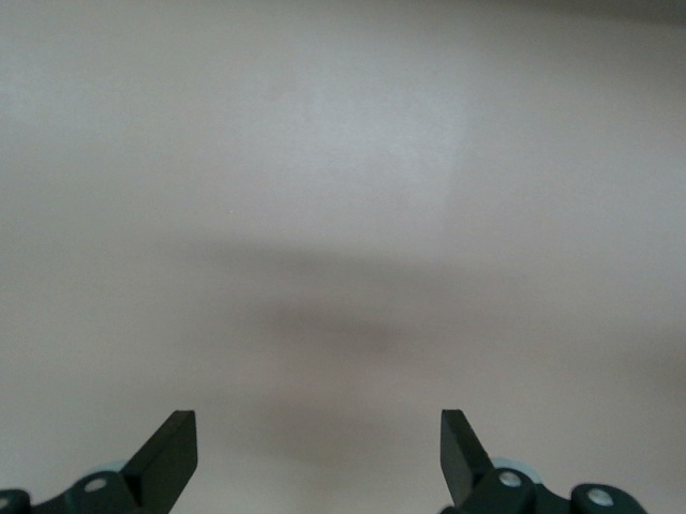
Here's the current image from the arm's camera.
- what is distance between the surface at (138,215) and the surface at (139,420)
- around 28.9 cm
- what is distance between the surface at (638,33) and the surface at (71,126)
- around 67.8 cm
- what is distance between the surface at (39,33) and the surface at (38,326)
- around 36.6 cm
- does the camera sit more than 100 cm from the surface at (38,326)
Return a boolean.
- false
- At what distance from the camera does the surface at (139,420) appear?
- around 58.1 cm
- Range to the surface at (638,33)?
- around 47.3 cm
